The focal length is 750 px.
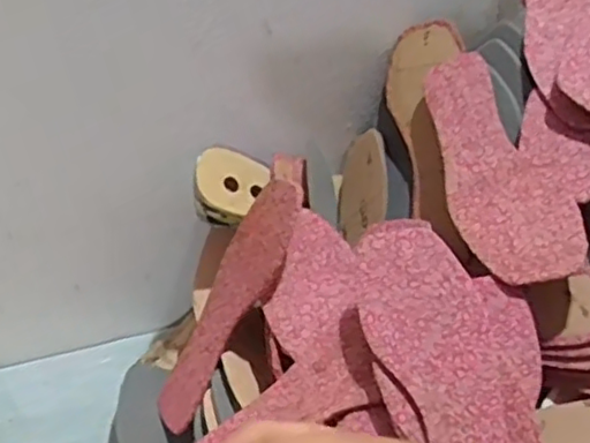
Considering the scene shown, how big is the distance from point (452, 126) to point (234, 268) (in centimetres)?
22.4

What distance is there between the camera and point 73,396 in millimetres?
745

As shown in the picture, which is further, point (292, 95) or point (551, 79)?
point (292, 95)

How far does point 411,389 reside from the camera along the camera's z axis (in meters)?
0.516

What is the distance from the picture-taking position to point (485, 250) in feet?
1.803

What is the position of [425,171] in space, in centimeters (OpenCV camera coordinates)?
(11.4, -4.4, 65.2)

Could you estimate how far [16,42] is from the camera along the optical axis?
23.29 inches

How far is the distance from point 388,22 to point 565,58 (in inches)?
7.52

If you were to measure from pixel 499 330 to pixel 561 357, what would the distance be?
0.164 feet

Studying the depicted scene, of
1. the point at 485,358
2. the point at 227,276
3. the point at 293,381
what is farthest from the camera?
the point at 227,276

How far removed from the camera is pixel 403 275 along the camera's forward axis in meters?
0.545

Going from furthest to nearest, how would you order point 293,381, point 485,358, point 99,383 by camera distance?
point 99,383
point 293,381
point 485,358

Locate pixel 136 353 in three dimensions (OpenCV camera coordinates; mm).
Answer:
(-162, 135, 776)

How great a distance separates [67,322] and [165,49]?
0.310 meters

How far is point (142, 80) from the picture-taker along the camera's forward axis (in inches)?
25.32

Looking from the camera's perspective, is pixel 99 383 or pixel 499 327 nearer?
pixel 499 327

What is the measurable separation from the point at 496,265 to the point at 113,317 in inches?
16.67

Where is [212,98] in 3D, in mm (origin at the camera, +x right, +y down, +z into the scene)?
(-74, -110, 679)

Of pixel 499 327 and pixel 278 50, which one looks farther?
pixel 278 50

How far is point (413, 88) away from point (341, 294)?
0.217 metres

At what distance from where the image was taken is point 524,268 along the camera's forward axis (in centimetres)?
52.5

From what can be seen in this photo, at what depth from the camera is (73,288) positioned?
762 millimetres

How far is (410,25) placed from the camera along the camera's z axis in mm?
714
